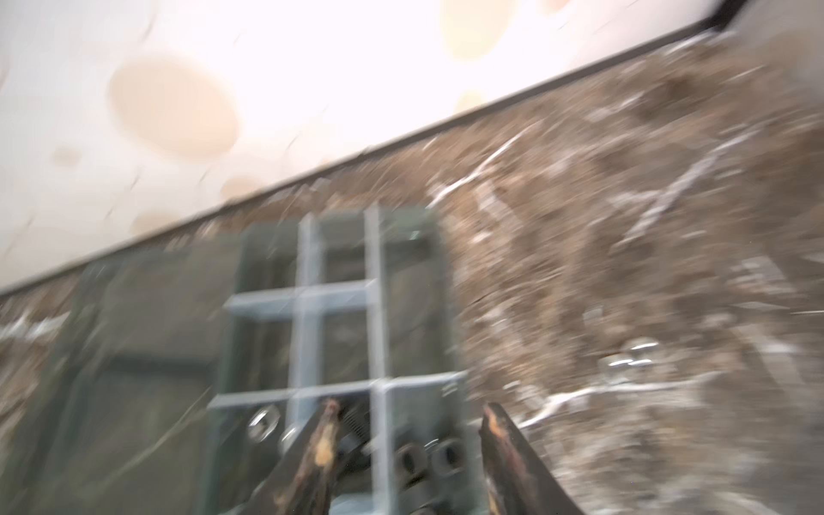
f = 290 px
Input: Is the grey organizer box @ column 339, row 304 positioned less than 30 centimeters from the arm's fingertips? (yes/no)
Output: yes
